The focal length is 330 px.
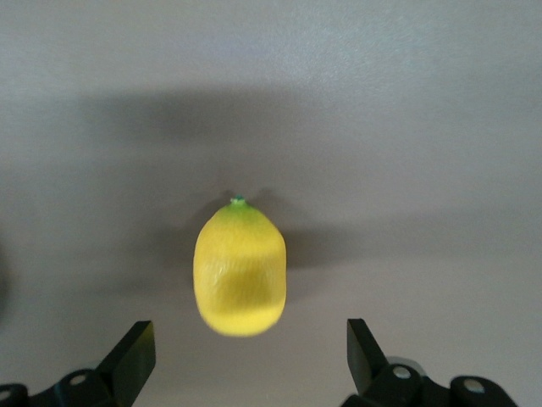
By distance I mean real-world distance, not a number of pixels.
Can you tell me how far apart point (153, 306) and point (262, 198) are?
133 millimetres

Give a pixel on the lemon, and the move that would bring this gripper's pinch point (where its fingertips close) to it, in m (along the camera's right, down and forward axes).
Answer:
(239, 271), offset (-0.010, -0.019, 0.038)

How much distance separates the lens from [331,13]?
200 millimetres

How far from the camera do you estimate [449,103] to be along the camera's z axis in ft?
0.712

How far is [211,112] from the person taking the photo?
221 millimetres

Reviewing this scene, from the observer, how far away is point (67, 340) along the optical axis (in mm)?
287

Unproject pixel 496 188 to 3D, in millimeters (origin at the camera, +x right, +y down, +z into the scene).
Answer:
(163, -12, 236)

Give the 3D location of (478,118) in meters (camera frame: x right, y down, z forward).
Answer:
(0.139, -0.059, 0.220)

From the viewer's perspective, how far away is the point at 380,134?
22.4 cm

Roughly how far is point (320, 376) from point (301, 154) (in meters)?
0.204

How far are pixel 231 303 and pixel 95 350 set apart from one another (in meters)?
0.173

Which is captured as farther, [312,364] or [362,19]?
[312,364]

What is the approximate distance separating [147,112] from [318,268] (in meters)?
0.170

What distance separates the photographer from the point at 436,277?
262 millimetres

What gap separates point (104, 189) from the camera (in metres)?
0.240

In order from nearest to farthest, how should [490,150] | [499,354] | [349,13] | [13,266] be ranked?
[349,13], [490,150], [13,266], [499,354]

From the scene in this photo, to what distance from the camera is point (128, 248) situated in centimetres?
25.6

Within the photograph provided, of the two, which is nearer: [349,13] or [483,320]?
[349,13]
